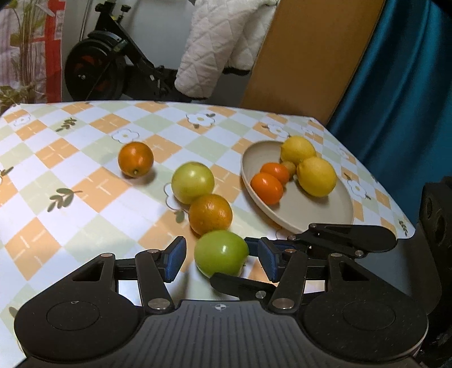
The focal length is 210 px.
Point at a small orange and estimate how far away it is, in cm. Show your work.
Position in the image: (267, 187)
Opposite edges: (255, 175), (279, 199)
Apparent span = √((279 − 255)² + (199 − 175)²) = 34 px
Real span ≈ 4.3 cm
Distance = focal length × real span ÷ apparent span = 210 × 4.3 ÷ 34 = 26.6 cm
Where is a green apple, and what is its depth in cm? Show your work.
Position in the image: (220, 250)
Opposite edges: (194, 254), (248, 252)
Apparent span = √((248 − 194)² + (254 − 252)²) = 54 px
Real span ≈ 4.6 cm
Distance = focal length × real span ÷ apparent span = 210 × 4.6 ÷ 54 = 17.9 cm
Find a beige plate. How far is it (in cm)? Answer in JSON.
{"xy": [297, 210], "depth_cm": 27.9}
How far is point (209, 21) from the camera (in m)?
0.584
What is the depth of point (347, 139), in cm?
63.7
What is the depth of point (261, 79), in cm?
59.9
